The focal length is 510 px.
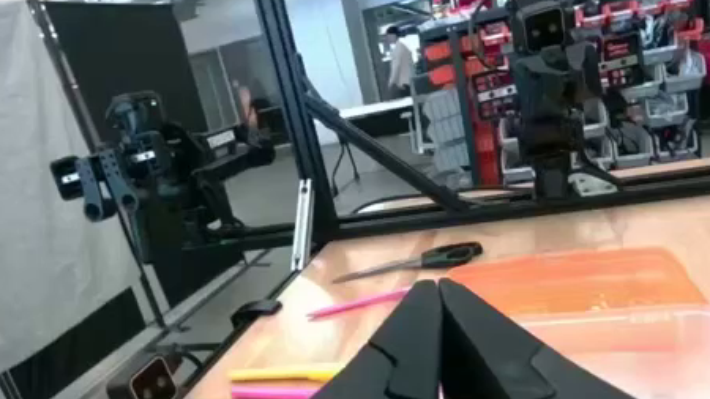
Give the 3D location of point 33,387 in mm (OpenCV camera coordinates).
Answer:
(-1264, 743, 2061)

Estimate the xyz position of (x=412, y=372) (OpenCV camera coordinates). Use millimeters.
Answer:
(7, 22, 64)

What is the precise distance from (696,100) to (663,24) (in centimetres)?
32.7

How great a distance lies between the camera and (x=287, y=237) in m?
0.851

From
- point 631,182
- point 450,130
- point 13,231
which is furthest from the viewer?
point 450,130

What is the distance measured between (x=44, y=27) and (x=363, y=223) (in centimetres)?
220.7

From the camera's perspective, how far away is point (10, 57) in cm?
216.6

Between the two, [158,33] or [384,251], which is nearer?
[384,251]

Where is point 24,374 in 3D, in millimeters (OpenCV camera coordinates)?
(-1284, 684, 2037)

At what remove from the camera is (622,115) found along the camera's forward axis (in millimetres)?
2047

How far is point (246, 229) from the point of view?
2.973ft

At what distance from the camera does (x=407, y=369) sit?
0.065 m

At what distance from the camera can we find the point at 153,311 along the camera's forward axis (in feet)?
8.566

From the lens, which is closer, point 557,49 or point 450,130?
point 557,49

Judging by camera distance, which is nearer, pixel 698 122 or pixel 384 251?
pixel 384 251

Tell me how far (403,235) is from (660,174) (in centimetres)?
38.0

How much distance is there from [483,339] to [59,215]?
252.5cm

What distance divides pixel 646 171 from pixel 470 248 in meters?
0.326

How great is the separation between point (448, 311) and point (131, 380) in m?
0.407

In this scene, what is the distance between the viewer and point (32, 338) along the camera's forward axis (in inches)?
81.68

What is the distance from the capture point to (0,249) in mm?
2021

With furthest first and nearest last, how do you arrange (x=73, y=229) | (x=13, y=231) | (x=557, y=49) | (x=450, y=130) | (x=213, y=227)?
(x=450, y=130) > (x=73, y=229) > (x=13, y=231) > (x=213, y=227) > (x=557, y=49)

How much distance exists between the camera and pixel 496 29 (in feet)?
7.611
